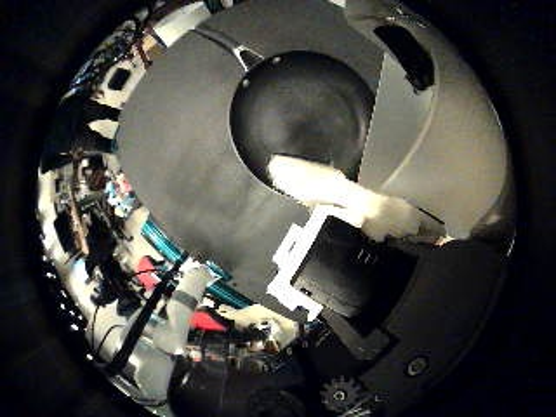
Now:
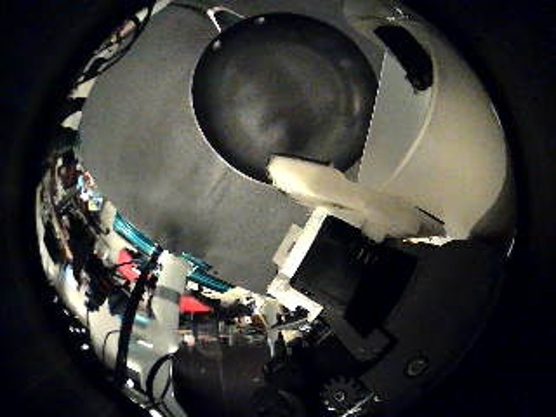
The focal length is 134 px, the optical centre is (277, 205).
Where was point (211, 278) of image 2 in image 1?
[229, 292]
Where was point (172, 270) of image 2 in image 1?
[193, 278]
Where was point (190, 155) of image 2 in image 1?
[222, 173]
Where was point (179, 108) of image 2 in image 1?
[214, 134]
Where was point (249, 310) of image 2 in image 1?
[263, 335]
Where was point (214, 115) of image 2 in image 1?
[244, 141]
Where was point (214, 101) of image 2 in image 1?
[243, 130]
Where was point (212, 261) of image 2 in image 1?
[233, 271]
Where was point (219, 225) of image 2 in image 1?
[243, 235]
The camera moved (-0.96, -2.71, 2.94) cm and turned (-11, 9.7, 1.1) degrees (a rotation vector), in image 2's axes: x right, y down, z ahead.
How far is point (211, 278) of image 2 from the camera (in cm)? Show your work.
Match in image 1: (229, 292)
Lens distortion: too large to triangulate
Depth by eye ≈ 58.9 cm
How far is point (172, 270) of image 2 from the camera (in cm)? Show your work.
Match in image 1: (193, 278)
Lens distortion: too large to triangulate
Depth by eye ≈ 36.5 cm
